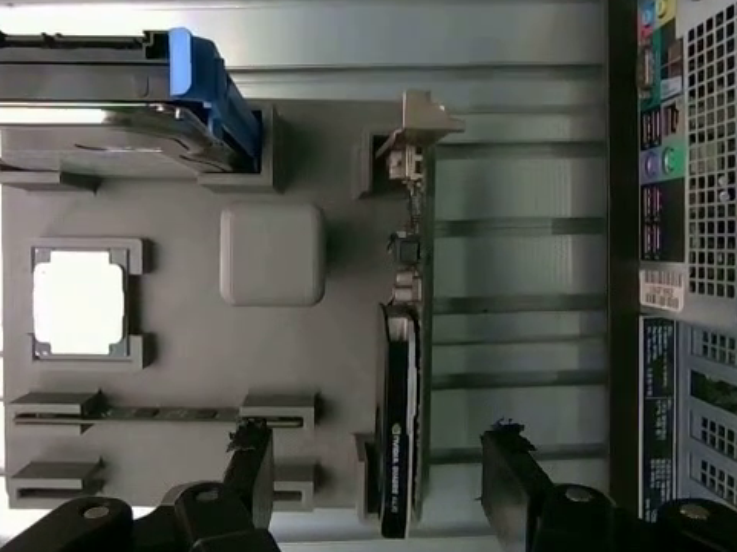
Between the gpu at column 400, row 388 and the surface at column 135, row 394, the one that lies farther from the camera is the surface at column 135, row 394.
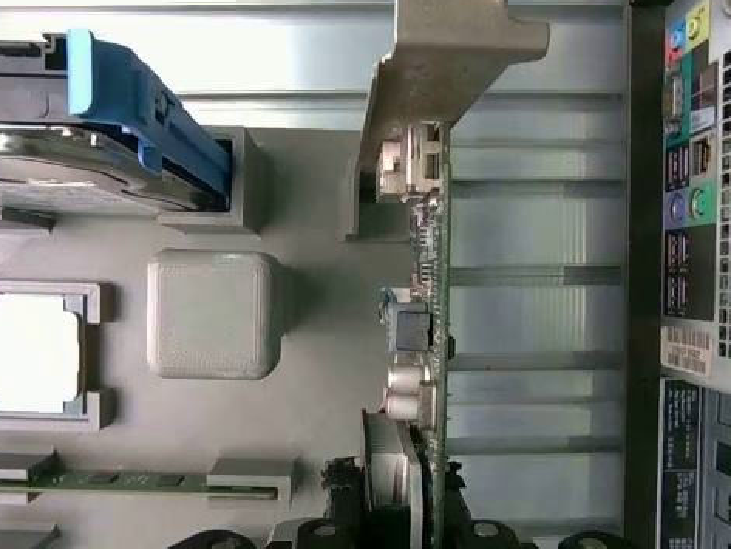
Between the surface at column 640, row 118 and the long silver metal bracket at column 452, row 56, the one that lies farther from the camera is the surface at column 640, row 118.
